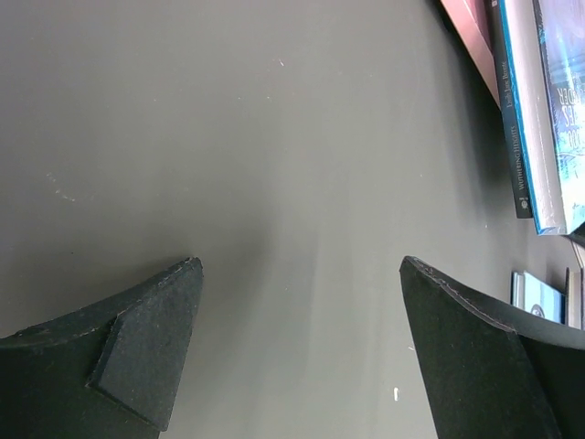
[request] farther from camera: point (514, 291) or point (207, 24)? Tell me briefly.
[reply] Point (514, 291), by depth.
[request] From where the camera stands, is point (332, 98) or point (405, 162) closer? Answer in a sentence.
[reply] The closer one is point (332, 98).
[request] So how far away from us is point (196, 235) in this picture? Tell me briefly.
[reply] Close to 15.5 cm.
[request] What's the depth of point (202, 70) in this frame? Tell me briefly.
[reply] Maybe 16.3 cm.
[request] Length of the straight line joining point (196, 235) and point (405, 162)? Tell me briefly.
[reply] Somewhere around 17.0 cm.
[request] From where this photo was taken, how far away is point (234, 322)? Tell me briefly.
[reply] Maybe 16.3 cm.
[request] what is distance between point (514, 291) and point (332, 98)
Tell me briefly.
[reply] Roughly 28.9 cm in a straight line.
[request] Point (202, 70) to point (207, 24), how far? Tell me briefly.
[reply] roughly 2.4 cm
